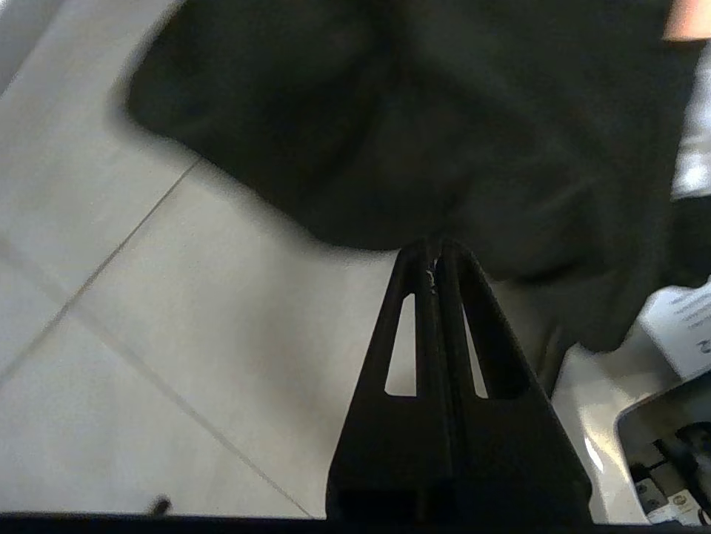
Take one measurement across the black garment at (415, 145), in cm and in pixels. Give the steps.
Physical size ≈ 34.1 cm
Opposite edges: (127, 106), (672, 180)
Size in the image = √((672 - 127)² + (180 - 106)²) = 550 px
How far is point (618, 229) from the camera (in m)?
0.30
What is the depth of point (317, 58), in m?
0.28
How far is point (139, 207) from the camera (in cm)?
69.0
